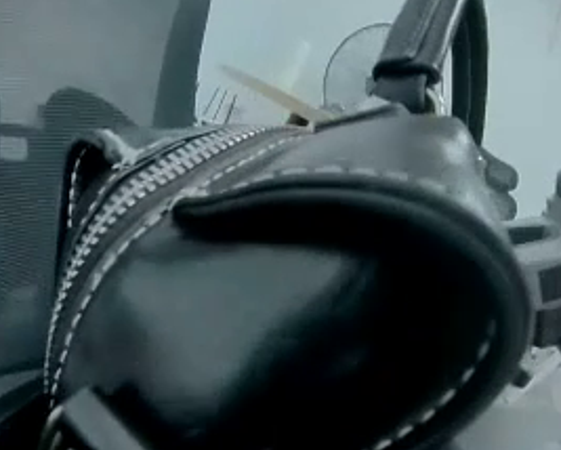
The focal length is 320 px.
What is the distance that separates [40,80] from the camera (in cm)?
22.3

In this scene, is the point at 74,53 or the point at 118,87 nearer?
the point at 74,53

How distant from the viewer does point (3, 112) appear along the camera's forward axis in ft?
0.634

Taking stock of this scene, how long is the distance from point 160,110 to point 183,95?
1.62 inches

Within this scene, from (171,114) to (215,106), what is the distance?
1464 mm

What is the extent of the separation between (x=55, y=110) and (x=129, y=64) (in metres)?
0.118

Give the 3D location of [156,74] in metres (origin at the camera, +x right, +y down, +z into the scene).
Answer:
(-0.147, -0.194, 0.358)

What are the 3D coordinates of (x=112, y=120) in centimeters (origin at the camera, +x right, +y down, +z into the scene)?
(-17.6, -11.6, 29.9)

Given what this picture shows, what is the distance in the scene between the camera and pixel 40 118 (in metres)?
0.226

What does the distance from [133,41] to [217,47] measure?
1405 mm

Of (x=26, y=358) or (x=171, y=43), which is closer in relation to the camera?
(x=26, y=358)

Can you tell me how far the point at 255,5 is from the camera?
163.7 centimetres

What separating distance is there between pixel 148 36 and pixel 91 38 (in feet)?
0.289

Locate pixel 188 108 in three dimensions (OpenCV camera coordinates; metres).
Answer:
(-0.114, -0.155, 0.388)

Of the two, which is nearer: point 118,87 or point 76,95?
point 76,95

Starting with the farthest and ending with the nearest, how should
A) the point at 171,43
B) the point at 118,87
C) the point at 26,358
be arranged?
the point at 171,43 → the point at 118,87 → the point at 26,358

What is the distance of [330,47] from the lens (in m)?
2.136

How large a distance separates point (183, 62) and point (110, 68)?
11.8 centimetres

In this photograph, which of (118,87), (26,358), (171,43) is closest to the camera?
(26,358)

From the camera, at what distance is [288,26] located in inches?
83.42

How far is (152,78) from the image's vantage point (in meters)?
0.351

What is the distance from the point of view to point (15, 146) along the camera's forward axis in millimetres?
208

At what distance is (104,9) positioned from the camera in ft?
0.918
